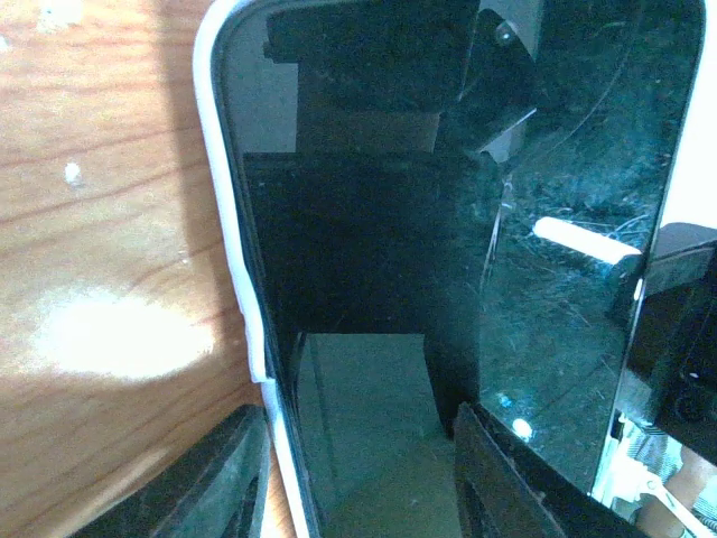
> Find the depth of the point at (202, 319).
The camera is 8.3 centimeters from the point at (202, 319).
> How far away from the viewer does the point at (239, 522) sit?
The point at (239, 522) sits about 7.9 centimeters away.
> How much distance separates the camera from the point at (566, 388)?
It's about 10.1 centimeters away.
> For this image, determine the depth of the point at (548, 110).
The point at (548, 110) sits about 7.6 centimeters away.
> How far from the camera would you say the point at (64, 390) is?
6.6 centimeters, roughly.
